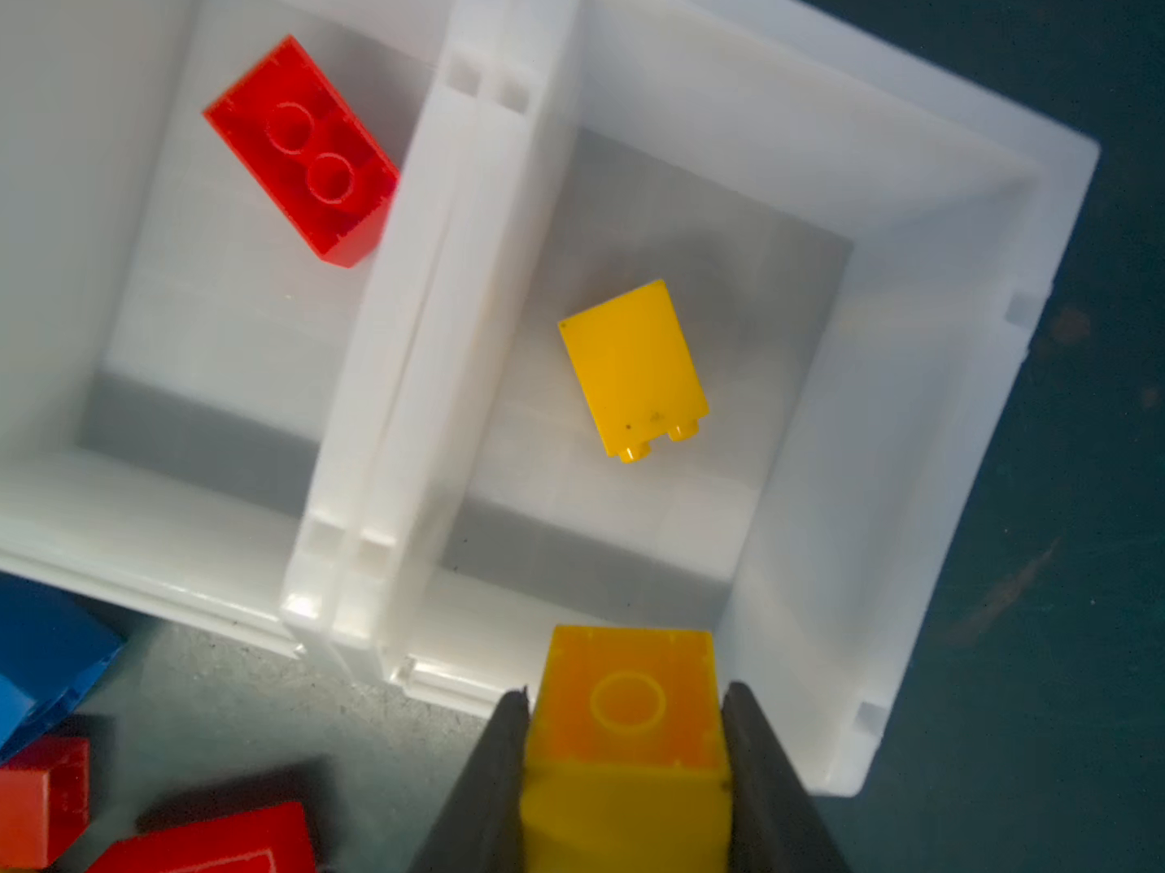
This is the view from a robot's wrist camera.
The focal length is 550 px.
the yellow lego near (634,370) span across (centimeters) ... 3
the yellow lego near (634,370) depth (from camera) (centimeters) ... 16
